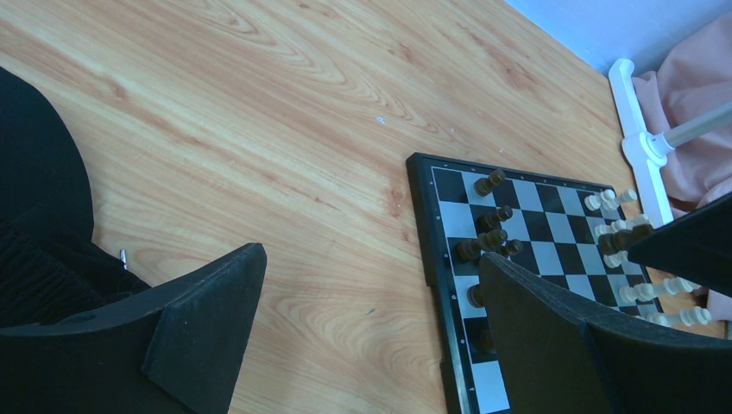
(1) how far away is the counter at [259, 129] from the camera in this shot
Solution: Roughly 10.9 inches.
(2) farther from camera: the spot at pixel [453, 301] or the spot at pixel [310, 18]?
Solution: The spot at pixel [310, 18], I'd say.
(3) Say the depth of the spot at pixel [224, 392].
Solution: Close to 4.4 inches.
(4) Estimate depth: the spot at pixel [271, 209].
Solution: Looks like 10.1 inches.
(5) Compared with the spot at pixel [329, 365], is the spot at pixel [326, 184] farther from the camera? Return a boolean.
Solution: true
